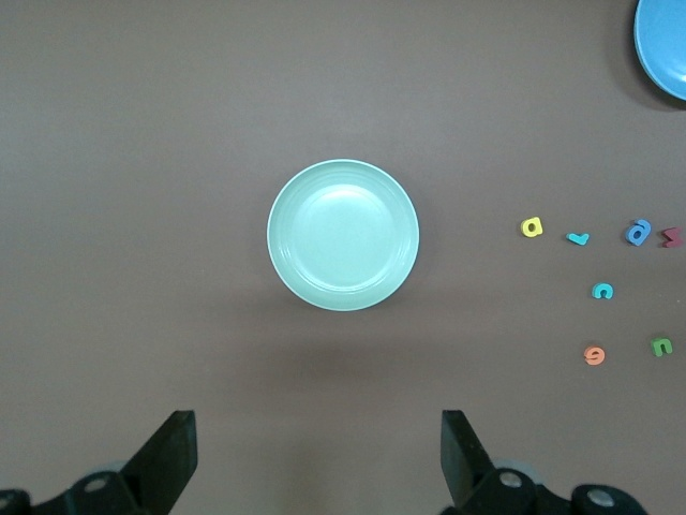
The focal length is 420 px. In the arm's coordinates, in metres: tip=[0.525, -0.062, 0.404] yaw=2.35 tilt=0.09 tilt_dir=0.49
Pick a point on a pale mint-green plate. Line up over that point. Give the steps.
Pale mint-green plate: pixel (341, 227)
Where the gripper would land: (346, 256)
Gap right in the picture ~ -0.006 m
Gap up in the picture ~ 0.038 m
Picture right, in the arm's axes = (cos(yaw), sin(yaw)) = (cos(2.35), sin(2.35)) = (-0.703, 0.711)
Picture up, in the arm's axes = (-sin(yaw), cos(yaw)) = (-0.711, -0.703)
Move = gap right * picture right + gap up * picture up = -0.006 * (-0.703, 0.711) + 0.038 * (-0.711, -0.703) = (-0.023, -0.031) m
New position = tip + move = (0.525, -0.062) + (-0.023, -0.031) = (0.502, -0.093) m
Distance to move = sqrt((-0.023)**2 + (-0.031)**2) = 0.039 m
Lined up to begin with (within 0.02 m)? 0.039 >= 0.02, so no
